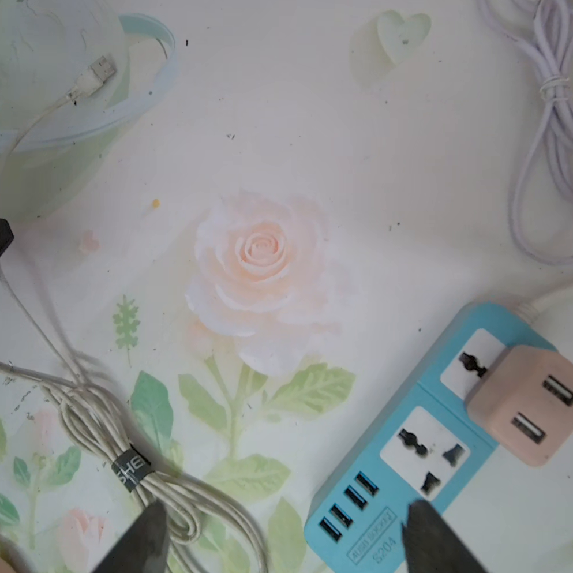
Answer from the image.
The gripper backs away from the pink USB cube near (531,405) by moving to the left.
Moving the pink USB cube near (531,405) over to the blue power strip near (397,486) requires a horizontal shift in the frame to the left.
